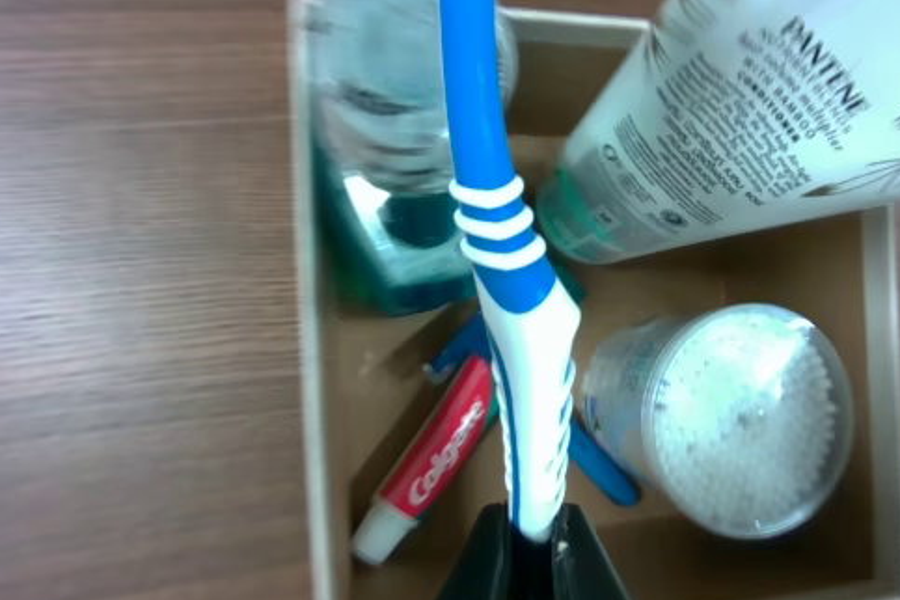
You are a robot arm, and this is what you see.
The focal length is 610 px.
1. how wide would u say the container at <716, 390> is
The container at <716, 390>: about 0.091 meters.
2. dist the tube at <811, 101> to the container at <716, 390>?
0.113 meters
